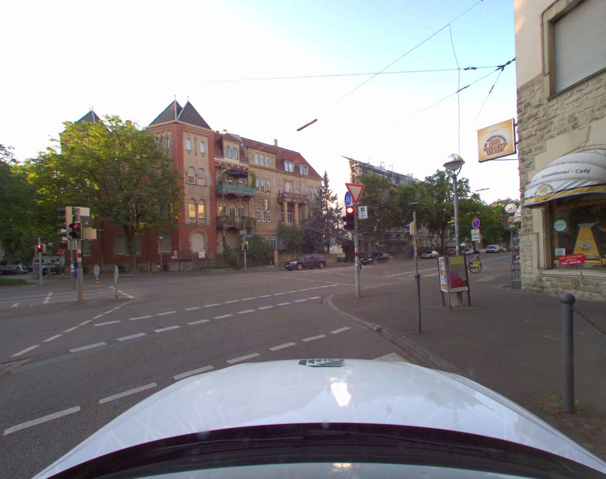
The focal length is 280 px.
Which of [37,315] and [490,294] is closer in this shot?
[490,294]

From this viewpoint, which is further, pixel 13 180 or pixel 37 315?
pixel 13 180

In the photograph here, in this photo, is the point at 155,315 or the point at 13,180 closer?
the point at 155,315

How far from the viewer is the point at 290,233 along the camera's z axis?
121 feet

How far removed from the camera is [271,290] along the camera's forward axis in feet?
40.2

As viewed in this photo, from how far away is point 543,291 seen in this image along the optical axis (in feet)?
23.8

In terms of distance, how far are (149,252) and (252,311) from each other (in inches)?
1231

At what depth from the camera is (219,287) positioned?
13.9 m

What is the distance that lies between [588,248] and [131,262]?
3467 cm

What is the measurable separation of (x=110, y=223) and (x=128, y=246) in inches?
110

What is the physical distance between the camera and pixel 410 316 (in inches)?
236

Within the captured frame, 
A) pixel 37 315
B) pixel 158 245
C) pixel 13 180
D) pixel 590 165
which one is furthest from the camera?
pixel 158 245

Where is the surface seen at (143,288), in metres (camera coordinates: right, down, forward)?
(-8.42, 2.60, 15.26)

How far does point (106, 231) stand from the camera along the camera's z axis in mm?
35342

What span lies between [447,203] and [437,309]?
4755 cm

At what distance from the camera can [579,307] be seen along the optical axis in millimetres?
5544

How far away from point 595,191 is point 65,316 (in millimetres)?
13594

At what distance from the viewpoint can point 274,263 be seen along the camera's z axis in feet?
110

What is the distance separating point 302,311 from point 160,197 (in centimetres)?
2466

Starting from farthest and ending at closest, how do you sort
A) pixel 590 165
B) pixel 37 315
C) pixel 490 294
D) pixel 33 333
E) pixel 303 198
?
pixel 303 198 > pixel 37 315 > pixel 490 294 > pixel 33 333 > pixel 590 165

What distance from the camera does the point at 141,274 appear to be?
2999 cm

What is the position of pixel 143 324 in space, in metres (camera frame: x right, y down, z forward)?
(-3.81, 2.02, 6.84)

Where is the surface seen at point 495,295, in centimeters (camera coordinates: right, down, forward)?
(548, 156, 761)
